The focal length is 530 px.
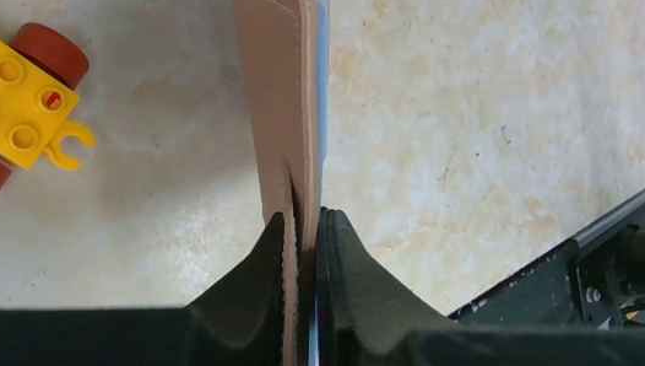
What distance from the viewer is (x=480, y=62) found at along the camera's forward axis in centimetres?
38.1

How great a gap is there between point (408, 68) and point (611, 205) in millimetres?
304

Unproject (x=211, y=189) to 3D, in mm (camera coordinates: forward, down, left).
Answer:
(252, 3, 53)

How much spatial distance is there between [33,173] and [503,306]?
12.97 inches

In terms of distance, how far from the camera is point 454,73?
363 millimetres

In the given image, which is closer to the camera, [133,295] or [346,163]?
[133,295]

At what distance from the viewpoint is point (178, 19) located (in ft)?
0.781

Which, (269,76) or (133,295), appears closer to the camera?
(269,76)

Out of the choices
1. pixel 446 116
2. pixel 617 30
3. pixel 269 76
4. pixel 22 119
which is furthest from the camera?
pixel 617 30

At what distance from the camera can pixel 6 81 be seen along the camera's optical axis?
171 mm

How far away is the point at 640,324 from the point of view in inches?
21.04

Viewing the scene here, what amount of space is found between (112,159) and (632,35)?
537 mm

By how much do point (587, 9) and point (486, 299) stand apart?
0.945ft

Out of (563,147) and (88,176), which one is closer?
(88,176)

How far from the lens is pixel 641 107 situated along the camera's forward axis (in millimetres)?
558

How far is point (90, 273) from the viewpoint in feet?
0.720

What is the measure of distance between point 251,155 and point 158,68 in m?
0.062

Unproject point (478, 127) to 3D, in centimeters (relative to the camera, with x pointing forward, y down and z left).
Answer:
(38.1, -4.0, -11.2)

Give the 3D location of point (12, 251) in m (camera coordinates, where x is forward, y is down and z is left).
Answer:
(0.201, 0.026, 0.119)

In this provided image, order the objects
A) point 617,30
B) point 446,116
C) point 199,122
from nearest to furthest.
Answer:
point 199,122 → point 446,116 → point 617,30

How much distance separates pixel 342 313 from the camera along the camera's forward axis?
8.6 centimetres

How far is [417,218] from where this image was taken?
34.3 centimetres

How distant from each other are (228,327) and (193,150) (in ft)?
0.593
